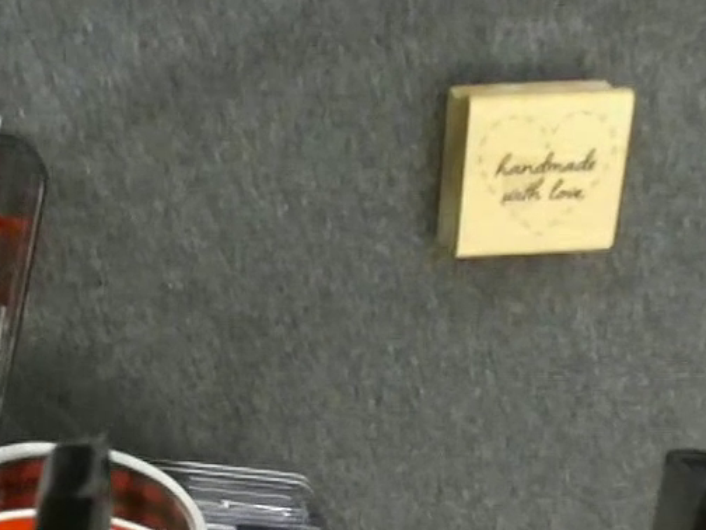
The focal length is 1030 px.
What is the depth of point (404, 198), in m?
0.339
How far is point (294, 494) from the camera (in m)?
0.376
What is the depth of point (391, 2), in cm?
31.3
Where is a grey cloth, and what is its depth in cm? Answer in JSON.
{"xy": [216, 24], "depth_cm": 31.0}
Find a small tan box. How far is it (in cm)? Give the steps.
Location: (540, 133)
Opposite edges: (443, 169), (624, 169)
Apparent span = 624 - 443 = 181 px
Physical span ≈ 5.5 cm
Depth = focal length · physical span / apparent span = 1030 · 5.5 / 181 = 31.3 cm
